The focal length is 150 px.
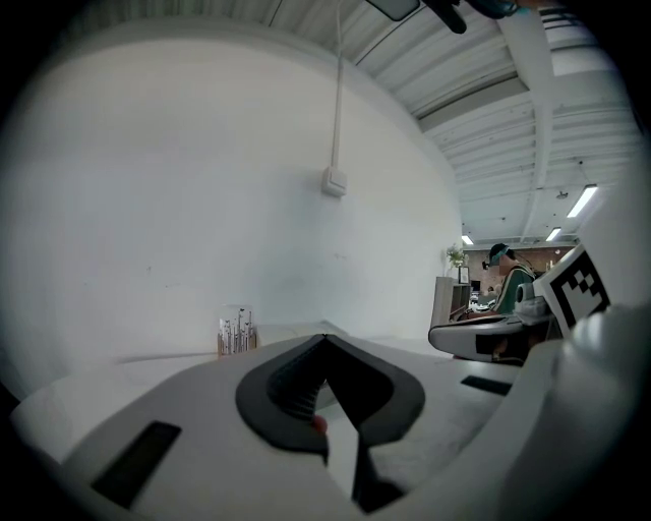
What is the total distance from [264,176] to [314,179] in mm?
171

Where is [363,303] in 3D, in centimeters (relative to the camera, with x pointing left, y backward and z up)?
(-16.1, -61.4, -17.7)

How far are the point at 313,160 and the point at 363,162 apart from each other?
268 millimetres

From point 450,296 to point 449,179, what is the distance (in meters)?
1.43

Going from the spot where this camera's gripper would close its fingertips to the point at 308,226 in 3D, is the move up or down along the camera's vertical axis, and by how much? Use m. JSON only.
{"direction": "up", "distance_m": 0.165}

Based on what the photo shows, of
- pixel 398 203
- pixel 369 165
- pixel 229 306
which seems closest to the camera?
pixel 229 306

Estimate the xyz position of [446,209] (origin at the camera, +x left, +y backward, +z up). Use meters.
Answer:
(-1.168, -1.218, 0.502)

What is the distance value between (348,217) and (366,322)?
17.47 inches

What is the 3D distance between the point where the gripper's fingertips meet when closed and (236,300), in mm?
367

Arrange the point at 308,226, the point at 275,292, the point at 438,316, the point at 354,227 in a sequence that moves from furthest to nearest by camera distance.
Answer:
the point at 438,316, the point at 354,227, the point at 308,226, the point at 275,292

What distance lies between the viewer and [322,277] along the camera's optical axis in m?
0.52

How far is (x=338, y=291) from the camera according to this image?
1.794ft

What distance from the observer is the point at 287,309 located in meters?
0.45

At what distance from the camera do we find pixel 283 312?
44.4 centimetres

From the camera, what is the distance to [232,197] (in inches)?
14.51

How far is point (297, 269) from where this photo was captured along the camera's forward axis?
0.47 m

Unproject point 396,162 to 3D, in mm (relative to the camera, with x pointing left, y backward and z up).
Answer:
(-421, -770, 584)

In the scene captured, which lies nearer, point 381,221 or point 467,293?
point 381,221

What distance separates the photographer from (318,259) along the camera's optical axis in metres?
0.51

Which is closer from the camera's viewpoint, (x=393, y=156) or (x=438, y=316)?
(x=393, y=156)

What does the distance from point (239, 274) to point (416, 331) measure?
1062 millimetres

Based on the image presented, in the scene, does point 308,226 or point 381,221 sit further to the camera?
point 381,221

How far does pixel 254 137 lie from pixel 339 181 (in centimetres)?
31.5

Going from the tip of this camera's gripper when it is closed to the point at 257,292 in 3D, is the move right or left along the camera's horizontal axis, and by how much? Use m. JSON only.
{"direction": "left", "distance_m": 0.196}

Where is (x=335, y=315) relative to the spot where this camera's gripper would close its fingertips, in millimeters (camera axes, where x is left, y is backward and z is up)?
(-30, -430, -147)

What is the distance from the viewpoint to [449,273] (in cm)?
116.6

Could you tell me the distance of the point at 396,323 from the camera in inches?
29.22
